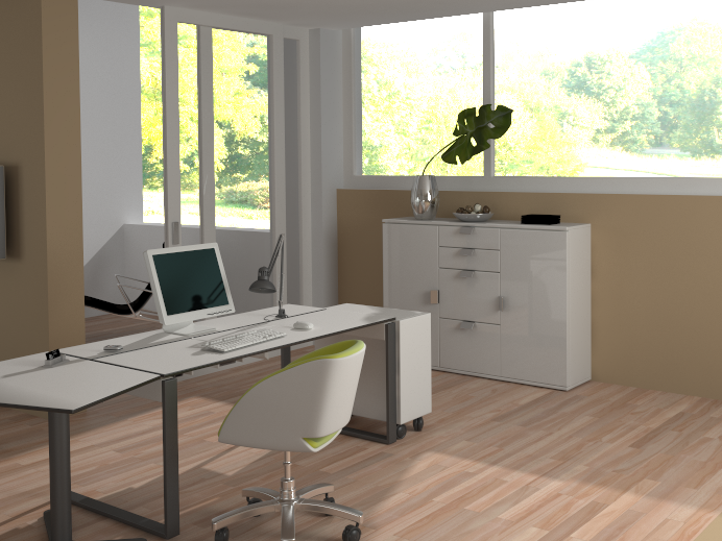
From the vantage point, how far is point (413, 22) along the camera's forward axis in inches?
281

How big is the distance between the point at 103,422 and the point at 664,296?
3.63 metres

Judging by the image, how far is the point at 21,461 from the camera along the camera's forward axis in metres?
4.95

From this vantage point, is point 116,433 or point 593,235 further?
point 593,235

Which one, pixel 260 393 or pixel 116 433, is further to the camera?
pixel 116 433

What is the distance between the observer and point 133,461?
4.92 m

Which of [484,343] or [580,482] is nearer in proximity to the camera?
[580,482]

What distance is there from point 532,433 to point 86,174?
562 centimetres

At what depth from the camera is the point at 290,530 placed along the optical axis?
3.66 meters

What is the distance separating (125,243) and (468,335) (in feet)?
14.4

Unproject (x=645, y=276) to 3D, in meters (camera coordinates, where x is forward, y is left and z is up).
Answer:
(6.10, -1.89, -0.04)

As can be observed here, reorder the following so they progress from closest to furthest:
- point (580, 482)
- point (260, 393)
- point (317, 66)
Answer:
point (260, 393) → point (580, 482) → point (317, 66)

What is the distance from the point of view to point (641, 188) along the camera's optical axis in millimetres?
6136

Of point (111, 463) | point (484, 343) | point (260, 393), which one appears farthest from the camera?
point (484, 343)

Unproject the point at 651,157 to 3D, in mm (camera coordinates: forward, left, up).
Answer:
(6088, -1953, 756)

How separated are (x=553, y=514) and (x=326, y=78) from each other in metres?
4.42

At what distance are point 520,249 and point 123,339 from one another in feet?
9.32

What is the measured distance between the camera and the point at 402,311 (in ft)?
17.6

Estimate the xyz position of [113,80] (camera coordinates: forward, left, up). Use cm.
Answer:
(924, 251, 193)

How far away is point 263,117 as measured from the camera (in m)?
7.07

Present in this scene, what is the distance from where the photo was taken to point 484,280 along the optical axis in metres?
6.44

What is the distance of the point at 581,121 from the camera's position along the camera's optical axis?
6367 mm

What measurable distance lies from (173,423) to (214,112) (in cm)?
332
